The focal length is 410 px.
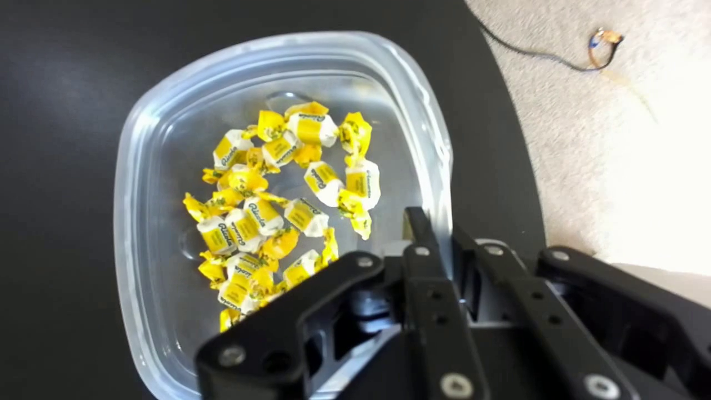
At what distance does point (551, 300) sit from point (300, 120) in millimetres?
150

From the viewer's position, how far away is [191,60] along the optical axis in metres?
0.329

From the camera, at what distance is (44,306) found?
11.50 inches

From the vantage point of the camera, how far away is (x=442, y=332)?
0.084 m

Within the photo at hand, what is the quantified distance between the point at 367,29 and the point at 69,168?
0.269 metres

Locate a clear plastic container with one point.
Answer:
[125,222]

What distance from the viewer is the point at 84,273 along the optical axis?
0.300m

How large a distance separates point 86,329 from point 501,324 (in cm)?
31.5

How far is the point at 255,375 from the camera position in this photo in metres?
0.083

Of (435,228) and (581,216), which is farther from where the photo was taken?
(581,216)

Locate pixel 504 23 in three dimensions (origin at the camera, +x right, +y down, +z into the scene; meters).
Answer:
(0.395, -0.478, 1.096)

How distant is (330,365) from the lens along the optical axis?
109 millimetres

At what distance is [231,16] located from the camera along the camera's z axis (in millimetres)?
341

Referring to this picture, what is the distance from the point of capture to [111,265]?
307mm

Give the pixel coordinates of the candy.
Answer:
(260,214)

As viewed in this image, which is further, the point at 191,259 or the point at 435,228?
the point at 191,259

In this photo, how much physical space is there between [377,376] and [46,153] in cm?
32.1

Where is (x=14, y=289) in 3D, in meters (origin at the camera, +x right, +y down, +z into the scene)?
(-0.241, 0.062, 0.287)

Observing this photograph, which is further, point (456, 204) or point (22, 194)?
point (456, 204)
